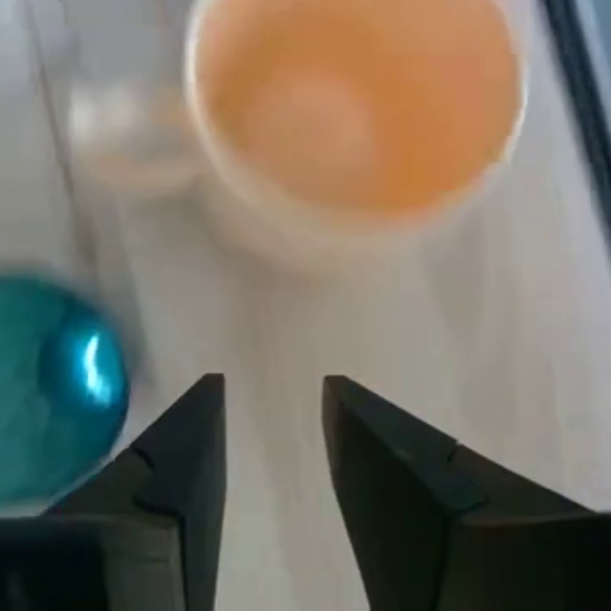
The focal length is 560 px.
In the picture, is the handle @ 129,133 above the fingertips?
Yes.
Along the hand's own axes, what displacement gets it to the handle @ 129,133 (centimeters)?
It's 5.3 cm left, 4.2 cm up and 13.8 cm forward in the gripper's frame.
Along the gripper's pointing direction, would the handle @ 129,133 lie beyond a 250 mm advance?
No.
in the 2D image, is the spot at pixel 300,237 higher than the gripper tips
Yes.
